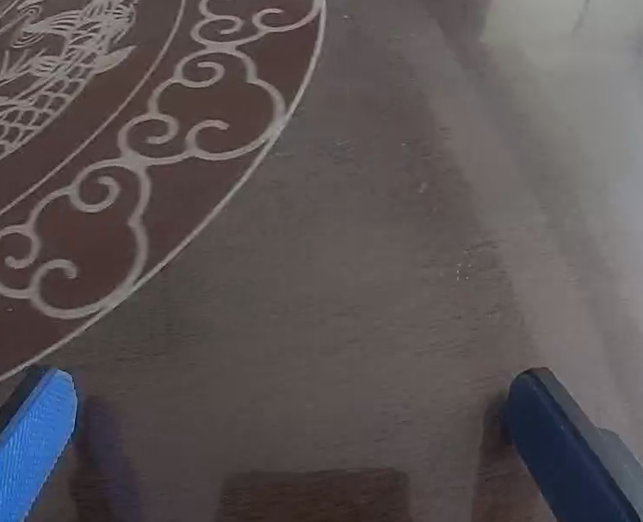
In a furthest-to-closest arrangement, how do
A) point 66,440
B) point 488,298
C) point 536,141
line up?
point 536,141
point 488,298
point 66,440

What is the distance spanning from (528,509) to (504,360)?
3.8 cm

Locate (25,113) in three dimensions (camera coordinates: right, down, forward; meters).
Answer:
(-0.106, -0.052, 0.164)

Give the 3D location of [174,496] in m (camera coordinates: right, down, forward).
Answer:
(-0.033, 0.055, 0.110)

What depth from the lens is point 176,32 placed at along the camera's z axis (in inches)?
7.16

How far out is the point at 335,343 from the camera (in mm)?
128

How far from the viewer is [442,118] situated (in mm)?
162

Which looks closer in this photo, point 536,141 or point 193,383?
point 193,383

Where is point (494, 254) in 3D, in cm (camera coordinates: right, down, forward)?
(4.7, -0.1, 14.0)

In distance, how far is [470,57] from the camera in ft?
0.58

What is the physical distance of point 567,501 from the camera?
86 mm

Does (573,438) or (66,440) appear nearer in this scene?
(573,438)

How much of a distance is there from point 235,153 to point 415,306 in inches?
2.72

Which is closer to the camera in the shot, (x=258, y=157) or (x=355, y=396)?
(x=355, y=396)

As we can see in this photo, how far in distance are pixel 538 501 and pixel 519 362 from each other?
0.04 metres

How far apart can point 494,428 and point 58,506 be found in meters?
0.11

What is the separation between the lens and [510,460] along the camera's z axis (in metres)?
0.12

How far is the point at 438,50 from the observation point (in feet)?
0.58

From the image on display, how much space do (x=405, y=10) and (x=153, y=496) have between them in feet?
0.61

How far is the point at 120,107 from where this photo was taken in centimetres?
16.4

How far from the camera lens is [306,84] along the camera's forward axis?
16.8cm

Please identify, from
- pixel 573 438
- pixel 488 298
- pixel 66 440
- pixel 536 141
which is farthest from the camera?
pixel 536 141

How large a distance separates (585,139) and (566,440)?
0.11 metres
